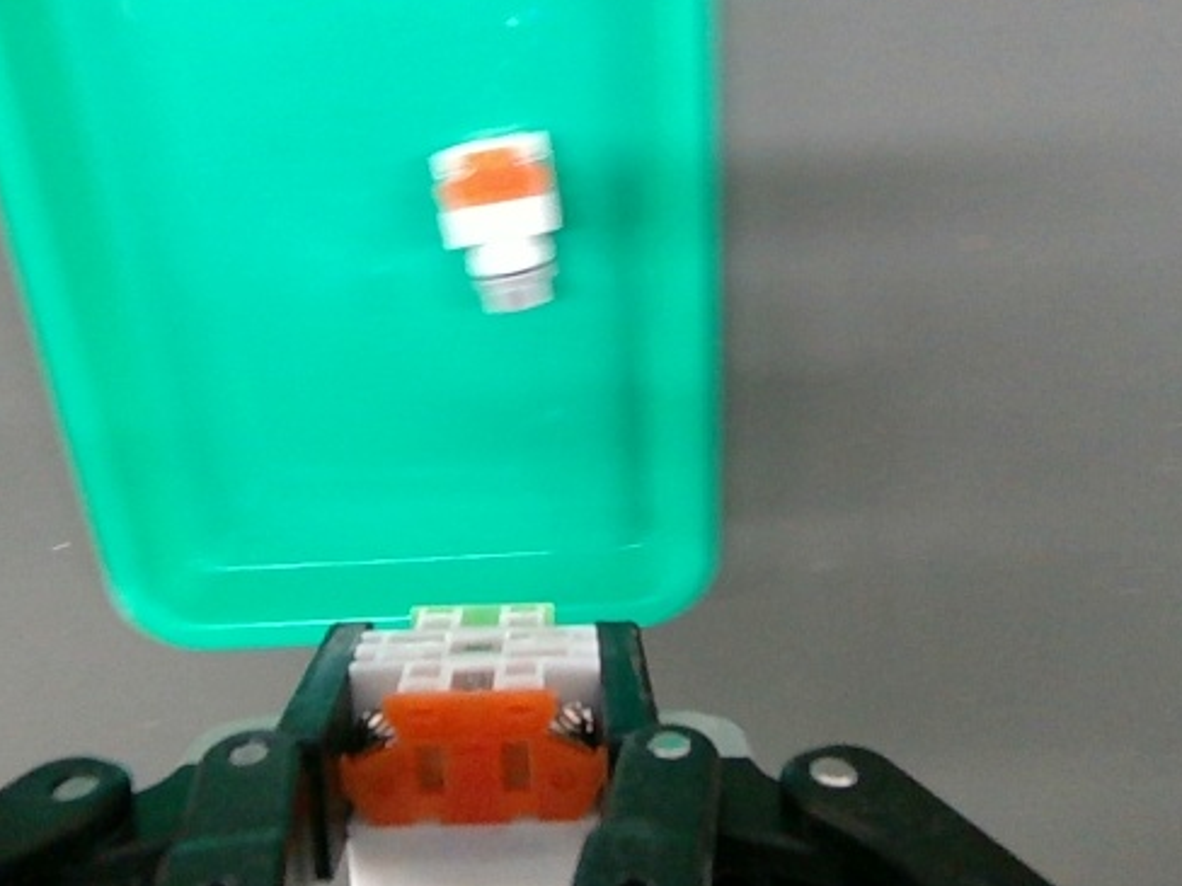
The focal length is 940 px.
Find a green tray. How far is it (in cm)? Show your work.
Position in the image: (228, 10)
Edge pixels: (6, 233), (714, 189)
Apparent size = √((714 - 6)² + (233 - 189)²) = 709 px
Physical size ≈ 26.8 cm
Distance from the camera = focal length · physical size / apparent size = 940 · 26.8 / 709 = 35.5 cm
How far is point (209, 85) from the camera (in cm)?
36.0
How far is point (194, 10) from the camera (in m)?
0.350
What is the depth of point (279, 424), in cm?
41.2
